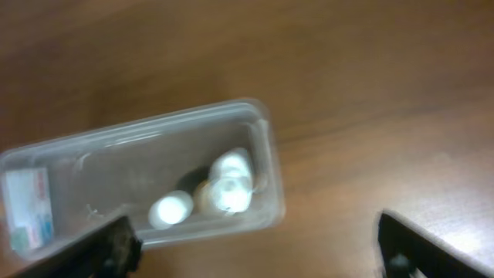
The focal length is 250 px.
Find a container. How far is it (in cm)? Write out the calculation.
Position in the image: (112, 167)
Opposite edges: (130, 123), (152, 247)
Apparent span = √((152 − 130)² + (247 − 123)²) = 126 px
Real span ≈ 19.0 cm
Distance = focal length × real span ÷ apparent span = 250 × 19.0 ÷ 126 = 37.7 cm
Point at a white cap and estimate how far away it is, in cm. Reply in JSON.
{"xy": [170, 211], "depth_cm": 28.6}
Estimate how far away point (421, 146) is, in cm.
32.6
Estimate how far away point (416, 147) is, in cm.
32.6
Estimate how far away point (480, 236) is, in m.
0.320
